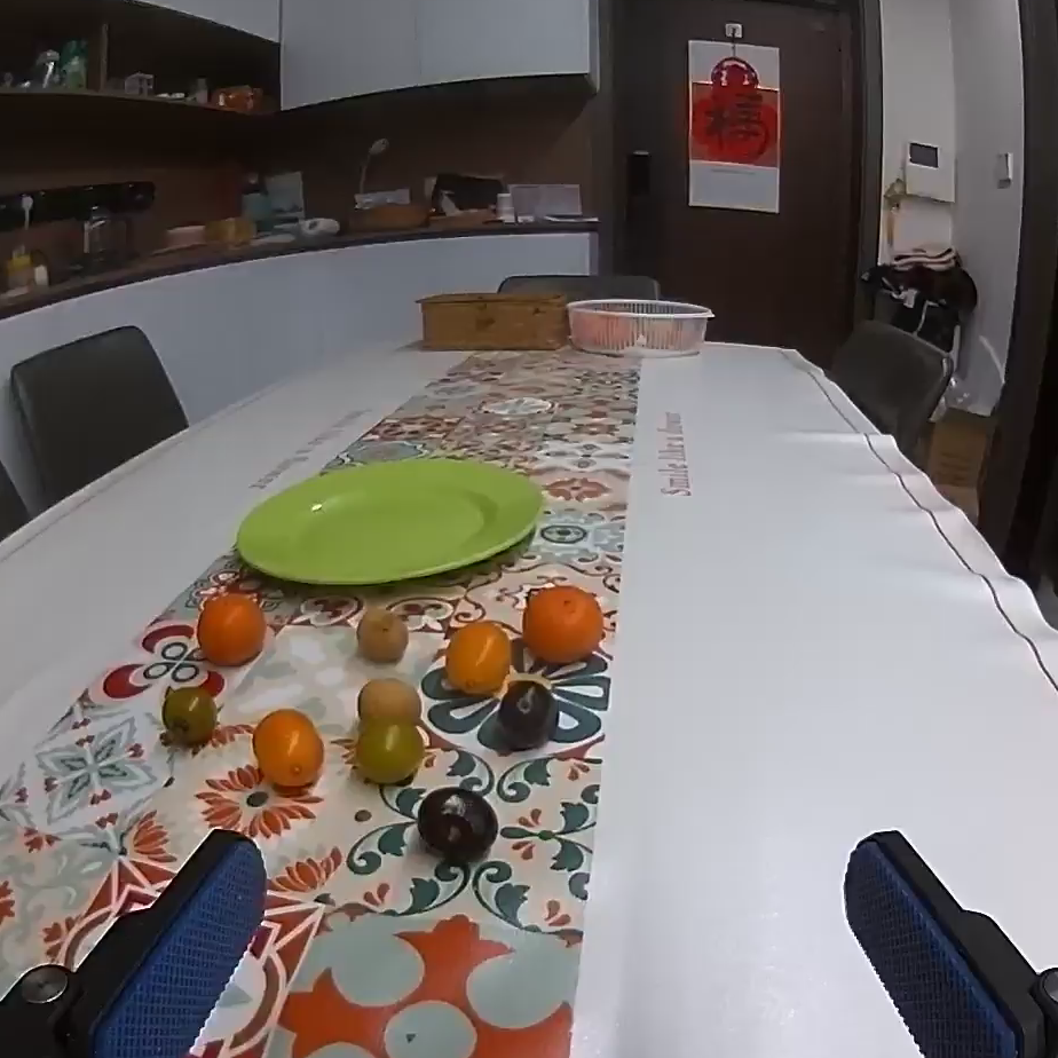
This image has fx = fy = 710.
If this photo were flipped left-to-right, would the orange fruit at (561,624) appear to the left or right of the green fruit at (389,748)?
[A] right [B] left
[B]
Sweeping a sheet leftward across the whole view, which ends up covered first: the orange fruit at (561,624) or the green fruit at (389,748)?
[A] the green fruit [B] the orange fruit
[B]
